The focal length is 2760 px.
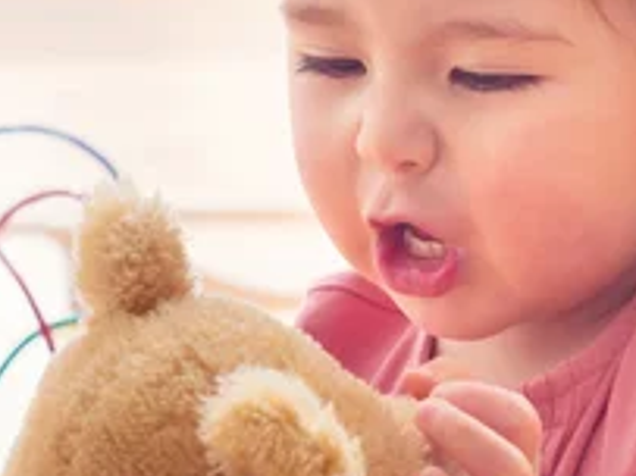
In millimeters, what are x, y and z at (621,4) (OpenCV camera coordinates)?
(87, -67, 785)

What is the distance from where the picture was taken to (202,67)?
2.83 m

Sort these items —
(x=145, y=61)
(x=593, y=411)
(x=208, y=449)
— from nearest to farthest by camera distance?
(x=208, y=449) < (x=593, y=411) < (x=145, y=61)

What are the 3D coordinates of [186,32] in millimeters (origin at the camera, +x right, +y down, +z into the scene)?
(-145, -226, 3042)

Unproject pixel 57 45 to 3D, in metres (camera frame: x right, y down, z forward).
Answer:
(-0.27, -0.20, 2.92)

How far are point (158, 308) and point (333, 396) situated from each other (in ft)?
0.18

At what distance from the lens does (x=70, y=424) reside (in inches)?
28.1

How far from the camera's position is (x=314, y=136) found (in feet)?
2.69

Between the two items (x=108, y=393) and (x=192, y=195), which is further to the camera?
(x=192, y=195)

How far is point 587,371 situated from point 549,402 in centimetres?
1

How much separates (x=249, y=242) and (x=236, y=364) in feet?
4.25

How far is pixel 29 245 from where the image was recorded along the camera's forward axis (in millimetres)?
1933

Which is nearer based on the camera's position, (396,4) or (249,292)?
(396,4)

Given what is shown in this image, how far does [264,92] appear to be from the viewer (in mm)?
2701

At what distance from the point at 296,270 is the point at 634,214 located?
1078mm

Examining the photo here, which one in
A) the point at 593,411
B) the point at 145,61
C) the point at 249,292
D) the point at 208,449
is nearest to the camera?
the point at 208,449

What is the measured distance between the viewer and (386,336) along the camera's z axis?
3.13 ft

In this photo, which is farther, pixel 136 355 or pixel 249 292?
pixel 249 292

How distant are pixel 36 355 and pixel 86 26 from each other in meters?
1.43

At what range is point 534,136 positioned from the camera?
0.78 m

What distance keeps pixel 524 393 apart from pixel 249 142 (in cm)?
163

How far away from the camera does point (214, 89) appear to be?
8.86ft

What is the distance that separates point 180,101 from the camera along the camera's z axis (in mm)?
2622
